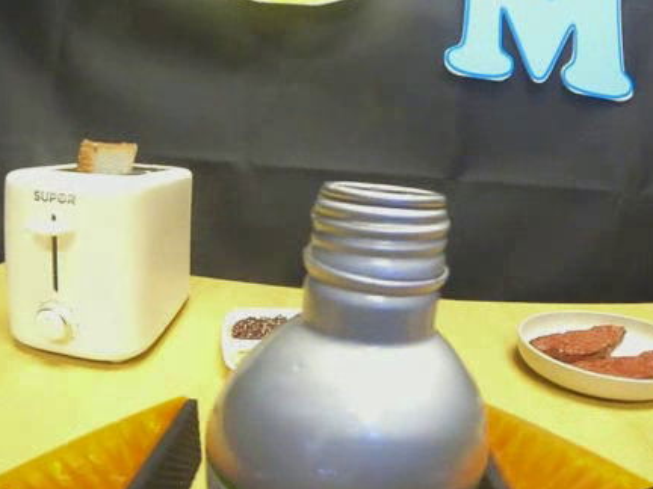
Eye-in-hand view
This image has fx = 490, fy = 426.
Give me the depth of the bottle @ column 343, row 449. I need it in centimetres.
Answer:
8.8 centimetres
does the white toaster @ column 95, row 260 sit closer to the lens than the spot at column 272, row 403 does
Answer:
no
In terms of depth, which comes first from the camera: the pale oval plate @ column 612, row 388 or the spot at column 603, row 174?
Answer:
the pale oval plate @ column 612, row 388
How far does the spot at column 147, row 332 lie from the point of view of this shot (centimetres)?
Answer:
38.7 centimetres
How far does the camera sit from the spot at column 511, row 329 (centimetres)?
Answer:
52.1 centimetres
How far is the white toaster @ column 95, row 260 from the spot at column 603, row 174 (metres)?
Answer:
0.699 metres
